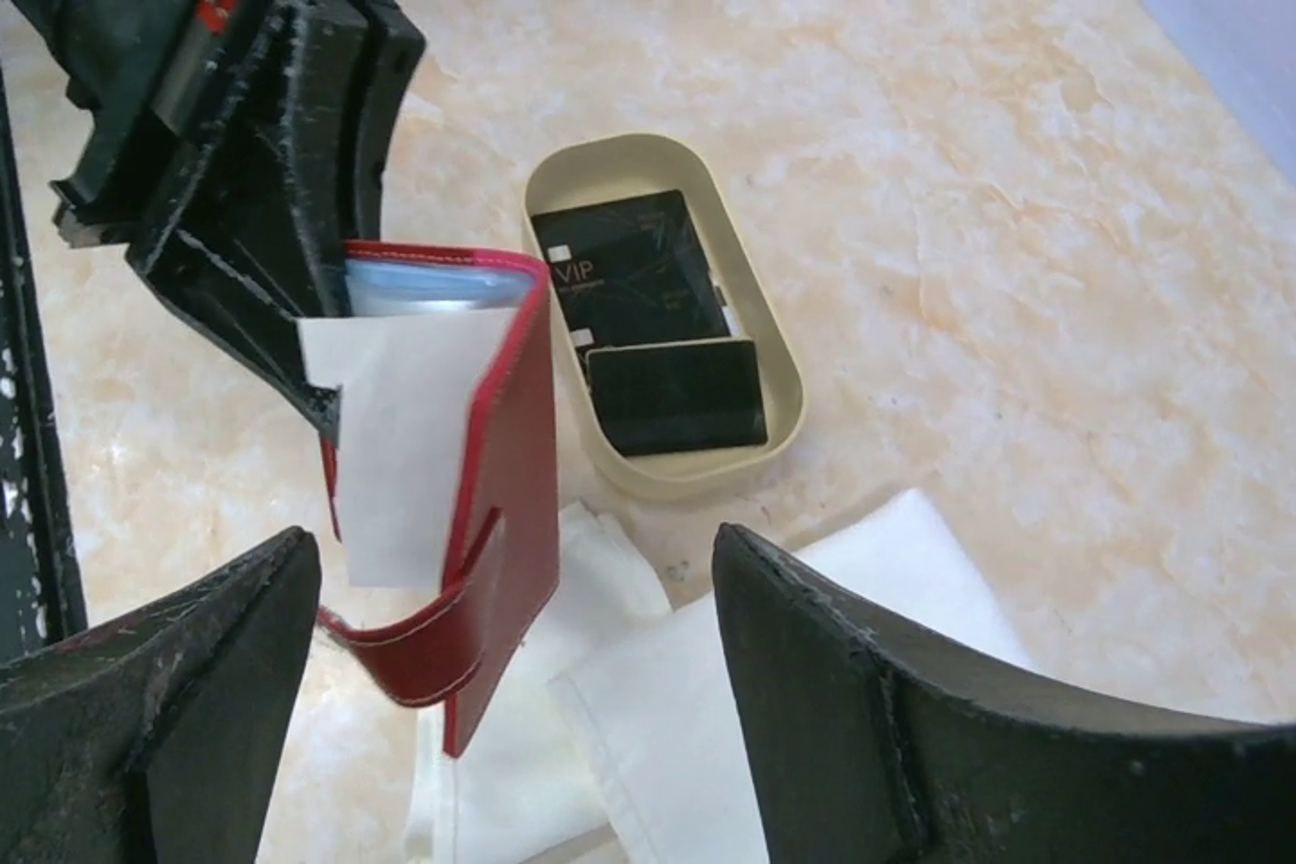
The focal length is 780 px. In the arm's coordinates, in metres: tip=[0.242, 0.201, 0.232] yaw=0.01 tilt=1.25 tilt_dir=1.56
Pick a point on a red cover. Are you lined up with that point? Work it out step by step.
Red cover: at (432, 657)
Spot straight below the gripper: (502, 662)
Offset right in the image: about -0.018 m
Offset up in the image: about -0.016 m
Image right, in the arm's axes = (cos(yaw), sin(yaw)) = (cos(0.01), sin(0.01)) = (1.000, 0.010)
Image up, in the arm's axes = (-sin(yaw), cos(yaw)) = (-0.010, 1.000)
Move = offset right * image right + offset up * image up = -0.018 * (1.000, 0.010) + (-0.016) * (-0.010, 1.000) = (-0.018, -0.016) m
Goal = tip + move = (0.242, 0.201) + (-0.018, -0.016) = (0.224, 0.185) m
Length of the move = sqrt((-0.018)^2 + (-0.016)^2) = 0.024 m
Lined up (within 0.02 m)? 0.024 >= 0.02, so no
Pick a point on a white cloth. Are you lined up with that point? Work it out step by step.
White cloth: at (645, 697)
Spot straight below the gripper: (502, 662)
Offset right in the image: about 0.058 m
Offset up in the image: about -0.018 m
Image right, in the arm's axes = (cos(yaw), sin(yaw)) = (cos(0.01), sin(0.01)) = (1.000, 0.010)
Image up, in the arm's axes = (-sin(yaw), cos(yaw)) = (-0.010, 1.000)
Move = offset right * image right + offset up * image up = 0.058 * (1.000, 0.010) + (-0.018) * (-0.010, 1.000) = (0.058, -0.017) m
Goal = tip + move = (0.242, 0.201) + (0.058, -0.017) = (0.300, 0.184) m
Length of the move = sqrt(0.058^2 + (-0.017)^2) = 0.060 m
Lined up (within 0.02 m)? 0.060 >= 0.02, so no
